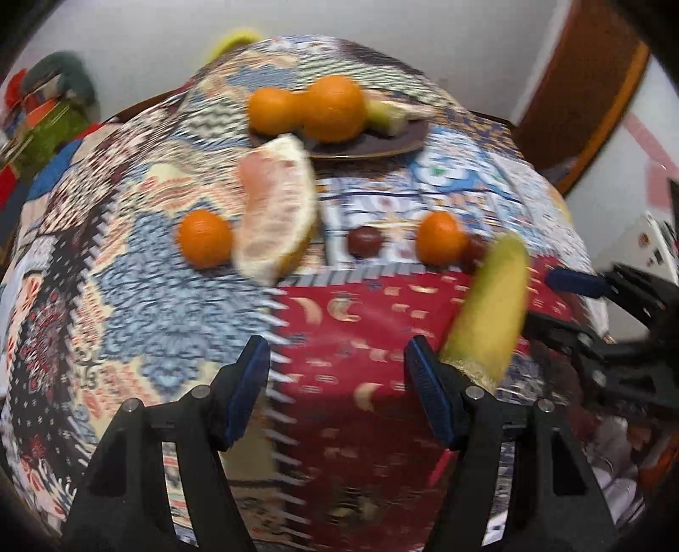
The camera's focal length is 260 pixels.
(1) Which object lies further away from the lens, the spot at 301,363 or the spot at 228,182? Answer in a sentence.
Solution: Ranking the spot at 301,363 and the spot at 228,182 by depth, the farther comes out as the spot at 228,182.
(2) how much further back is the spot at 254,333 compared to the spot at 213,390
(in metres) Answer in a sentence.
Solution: The depth gap between the spot at 213,390 and the farther spot at 254,333 is 0.055 meters.
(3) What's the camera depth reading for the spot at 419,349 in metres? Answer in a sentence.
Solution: Measured from the camera, the spot at 419,349 is 0.100 meters away.
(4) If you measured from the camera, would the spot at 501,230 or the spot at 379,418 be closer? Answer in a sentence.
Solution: Comparing the spot at 501,230 with the spot at 379,418, the nearer to the camera is the spot at 379,418.
